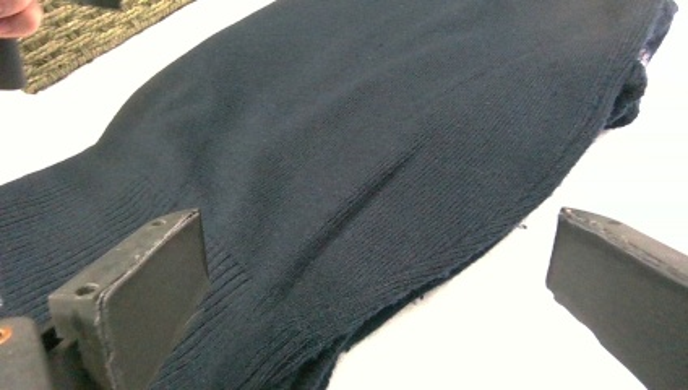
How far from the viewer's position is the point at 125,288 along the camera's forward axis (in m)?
0.060

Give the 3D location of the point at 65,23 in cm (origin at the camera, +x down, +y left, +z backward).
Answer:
(-15.1, 24.6, -31.0)

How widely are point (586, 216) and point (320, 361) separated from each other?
0.090 m

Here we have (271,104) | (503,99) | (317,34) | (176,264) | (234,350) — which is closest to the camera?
(176,264)

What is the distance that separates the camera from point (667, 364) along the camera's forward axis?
0.061m

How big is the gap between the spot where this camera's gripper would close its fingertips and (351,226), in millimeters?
35

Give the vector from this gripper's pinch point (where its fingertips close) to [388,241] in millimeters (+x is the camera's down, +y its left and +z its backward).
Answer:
(12, -9, -27)

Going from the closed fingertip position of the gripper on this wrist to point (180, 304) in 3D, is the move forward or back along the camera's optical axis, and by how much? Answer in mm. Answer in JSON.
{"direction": "back", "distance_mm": 34}

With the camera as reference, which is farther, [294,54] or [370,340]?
[294,54]

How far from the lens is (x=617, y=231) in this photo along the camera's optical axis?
70 mm

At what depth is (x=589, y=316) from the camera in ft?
0.244

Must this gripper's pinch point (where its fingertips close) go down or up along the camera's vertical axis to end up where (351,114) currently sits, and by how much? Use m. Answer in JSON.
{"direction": "up", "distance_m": 0.050}

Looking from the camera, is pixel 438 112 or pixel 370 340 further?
pixel 438 112

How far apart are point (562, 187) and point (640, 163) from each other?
3.4cm

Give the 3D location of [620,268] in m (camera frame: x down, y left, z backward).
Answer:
(0.014, -0.053, -0.067)

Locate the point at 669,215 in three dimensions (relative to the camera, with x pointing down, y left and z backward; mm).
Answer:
(8, -123, -132)

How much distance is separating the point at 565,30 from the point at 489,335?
0.180 m

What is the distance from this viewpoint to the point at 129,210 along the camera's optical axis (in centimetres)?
18.0

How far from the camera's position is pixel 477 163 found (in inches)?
6.03

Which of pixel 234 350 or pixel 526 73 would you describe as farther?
pixel 526 73

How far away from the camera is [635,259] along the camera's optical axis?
6.4cm

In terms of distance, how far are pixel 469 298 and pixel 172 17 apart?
0.394 metres

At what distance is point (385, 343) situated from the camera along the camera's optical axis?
0.125 metres

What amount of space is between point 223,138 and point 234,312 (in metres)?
0.107

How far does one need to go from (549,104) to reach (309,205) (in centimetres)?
12.2

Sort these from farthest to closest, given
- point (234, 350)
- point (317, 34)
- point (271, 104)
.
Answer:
point (317, 34), point (271, 104), point (234, 350)

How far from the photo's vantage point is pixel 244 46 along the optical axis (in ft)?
0.822
